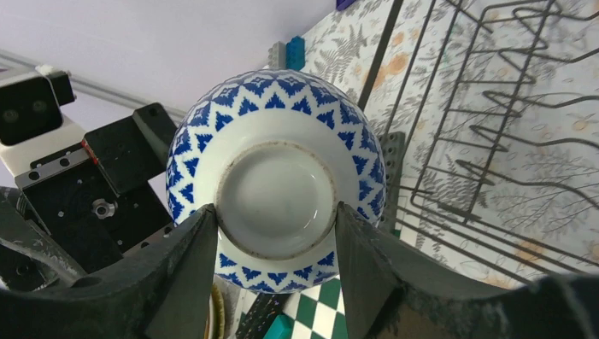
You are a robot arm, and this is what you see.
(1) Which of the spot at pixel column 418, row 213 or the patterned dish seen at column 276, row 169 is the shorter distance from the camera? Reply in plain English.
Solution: The patterned dish seen at column 276, row 169 is nearer the lens.
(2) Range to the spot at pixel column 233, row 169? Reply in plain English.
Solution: I'd say 14.0 cm.
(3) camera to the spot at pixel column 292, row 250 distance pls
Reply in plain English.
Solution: I'd estimate 14.6 cm.
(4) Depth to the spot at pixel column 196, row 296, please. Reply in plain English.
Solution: It's 9.9 cm away.
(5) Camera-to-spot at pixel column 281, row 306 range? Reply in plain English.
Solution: 52.0 cm, roughly.
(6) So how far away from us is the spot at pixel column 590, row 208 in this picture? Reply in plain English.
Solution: Estimated at 28.2 cm.
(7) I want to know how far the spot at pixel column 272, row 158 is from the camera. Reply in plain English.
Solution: Close to 14.5 cm.
